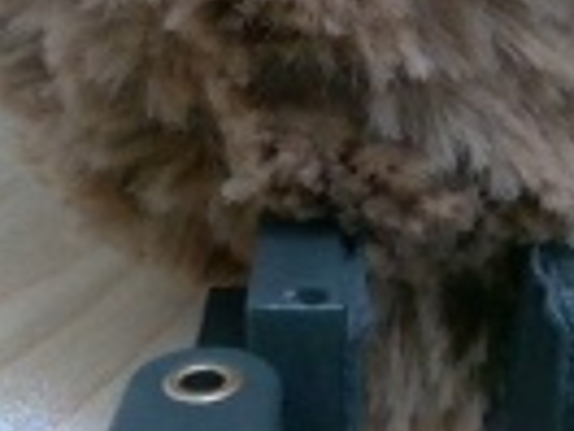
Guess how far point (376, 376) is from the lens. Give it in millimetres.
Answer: 101
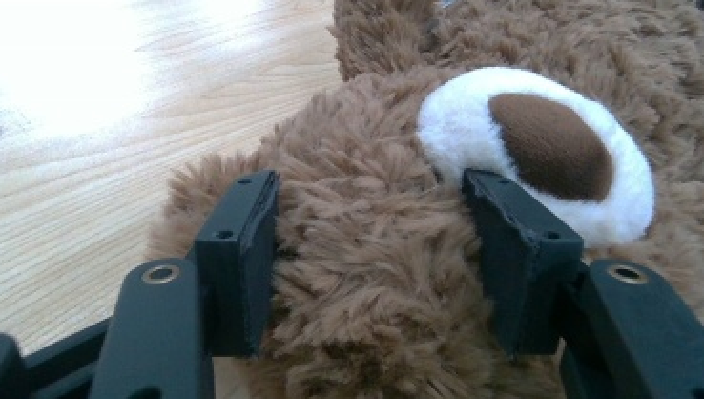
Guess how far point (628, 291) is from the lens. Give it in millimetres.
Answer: 65
